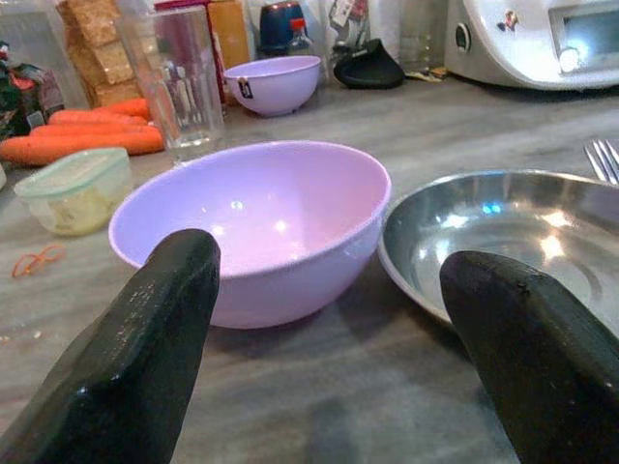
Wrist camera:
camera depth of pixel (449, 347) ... 7 in.
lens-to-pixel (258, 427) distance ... 6 in.
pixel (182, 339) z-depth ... 3 in.
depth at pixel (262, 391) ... 7 in.
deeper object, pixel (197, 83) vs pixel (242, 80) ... Pixel (242, 80).
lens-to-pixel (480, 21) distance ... 18 in.
